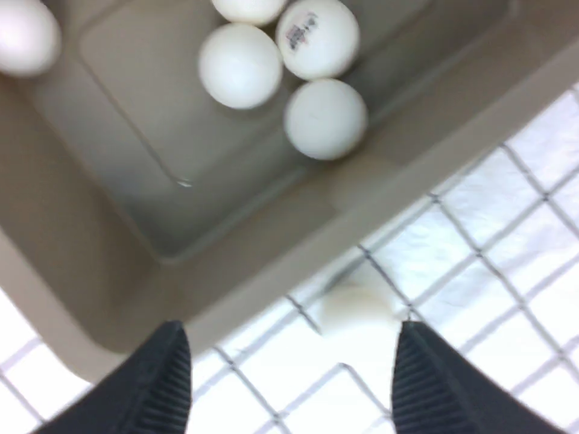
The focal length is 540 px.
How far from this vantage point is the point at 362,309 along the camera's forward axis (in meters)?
0.30

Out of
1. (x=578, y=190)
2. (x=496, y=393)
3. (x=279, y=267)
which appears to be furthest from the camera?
(x=578, y=190)

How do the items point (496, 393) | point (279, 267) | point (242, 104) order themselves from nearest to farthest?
point (496, 393), point (279, 267), point (242, 104)

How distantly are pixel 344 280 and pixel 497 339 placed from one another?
0.301 feet

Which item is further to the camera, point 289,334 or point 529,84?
point 289,334

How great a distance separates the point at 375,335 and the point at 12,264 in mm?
186

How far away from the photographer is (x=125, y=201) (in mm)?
291

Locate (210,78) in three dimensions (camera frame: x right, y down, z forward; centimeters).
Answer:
(-3.9, -6.9, 27.1)

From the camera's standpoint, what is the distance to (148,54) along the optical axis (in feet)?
0.96

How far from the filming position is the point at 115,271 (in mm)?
251

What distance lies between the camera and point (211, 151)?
293mm

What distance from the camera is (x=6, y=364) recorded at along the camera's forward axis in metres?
0.29

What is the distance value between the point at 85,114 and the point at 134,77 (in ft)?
0.11

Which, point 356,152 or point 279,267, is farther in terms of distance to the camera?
point 356,152

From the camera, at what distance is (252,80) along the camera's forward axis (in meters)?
0.26

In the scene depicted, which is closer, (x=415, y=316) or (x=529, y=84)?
(x=529, y=84)

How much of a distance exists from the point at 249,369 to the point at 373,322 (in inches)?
2.87

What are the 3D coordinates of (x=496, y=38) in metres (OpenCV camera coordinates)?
(0.111, -0.096, 0.297)

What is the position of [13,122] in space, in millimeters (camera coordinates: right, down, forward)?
(-129, -44, 254)

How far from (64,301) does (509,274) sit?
0.23 m

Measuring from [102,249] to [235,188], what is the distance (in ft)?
0.26

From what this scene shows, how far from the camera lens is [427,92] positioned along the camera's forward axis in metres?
0.30

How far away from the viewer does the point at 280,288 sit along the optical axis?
20.9cm
